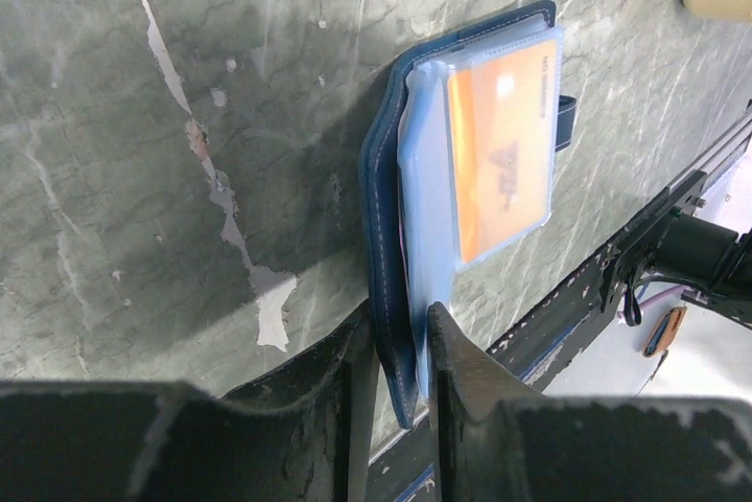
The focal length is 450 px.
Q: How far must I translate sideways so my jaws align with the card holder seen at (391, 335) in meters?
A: 0.003 left
